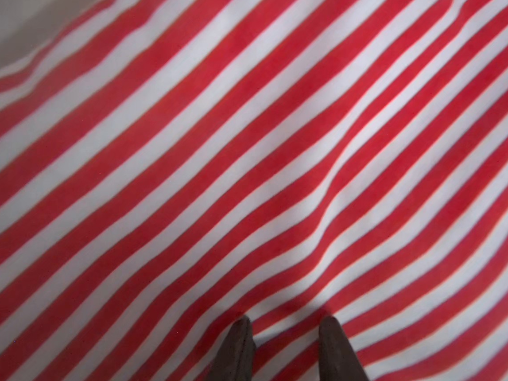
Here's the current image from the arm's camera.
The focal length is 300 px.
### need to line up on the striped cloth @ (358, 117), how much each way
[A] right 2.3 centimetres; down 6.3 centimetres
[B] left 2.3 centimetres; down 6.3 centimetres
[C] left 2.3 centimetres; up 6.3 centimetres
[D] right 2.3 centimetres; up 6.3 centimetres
D

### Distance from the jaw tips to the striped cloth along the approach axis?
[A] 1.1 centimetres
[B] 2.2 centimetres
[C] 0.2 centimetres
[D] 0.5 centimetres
B

